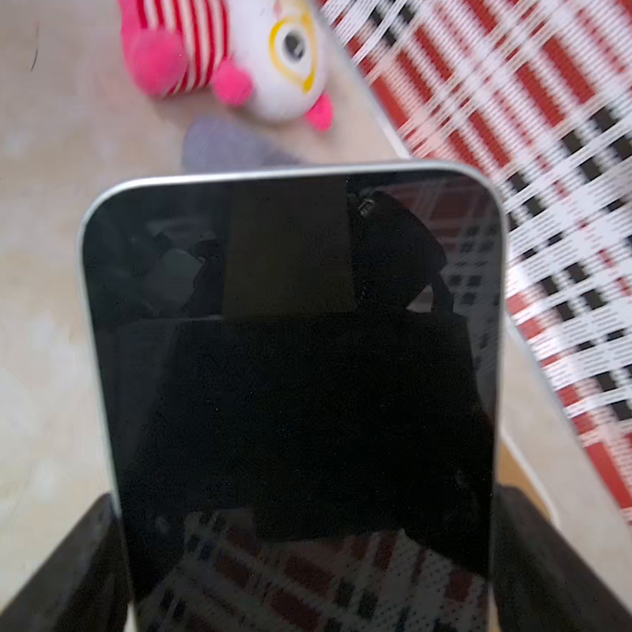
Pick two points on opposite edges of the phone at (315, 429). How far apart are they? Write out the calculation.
True size ~ 6.8 cm
Edges: (106, 429), (495, 429)
Size in the image = 495 - 106 = 389 px
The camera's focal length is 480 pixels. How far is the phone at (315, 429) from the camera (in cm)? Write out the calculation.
Depth = focal length * true size / size in the image = 480 * 6.8 / 389 = 8.4 cm
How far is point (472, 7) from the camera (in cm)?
50.6
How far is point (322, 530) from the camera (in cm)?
8.7
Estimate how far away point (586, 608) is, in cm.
6.6
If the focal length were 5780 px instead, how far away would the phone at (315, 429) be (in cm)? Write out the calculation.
Depth = focal length * true size / size in the image = 5780 * 6.8 / 389 = 101.0 cm
